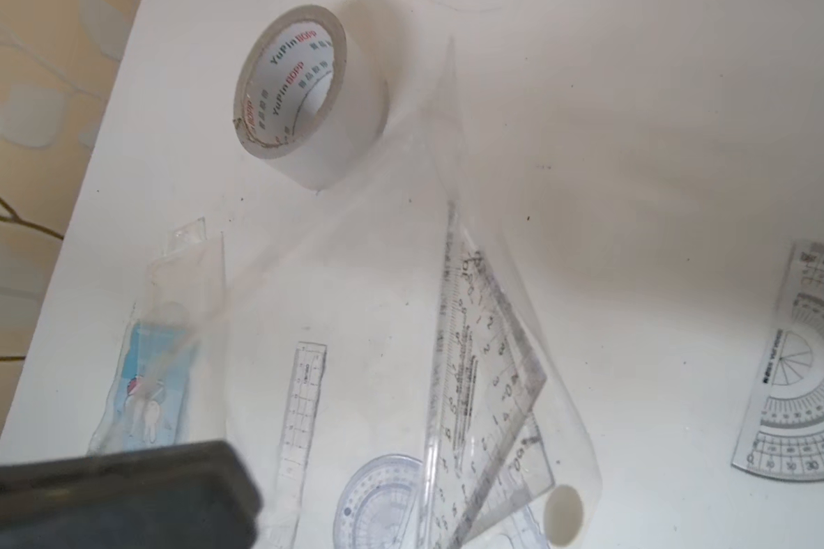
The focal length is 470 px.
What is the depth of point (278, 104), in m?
0.339
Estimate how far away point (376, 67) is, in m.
0.317
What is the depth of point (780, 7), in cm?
22.4
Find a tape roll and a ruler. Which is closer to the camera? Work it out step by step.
Tape roll: pixel (316, 131), depth ≈ 28.4 cm
Ruler: pixel (307, 369), depth ≈ 32.0 cm
Compare the depths: 28.4 < 32.0
Closer: tape roll
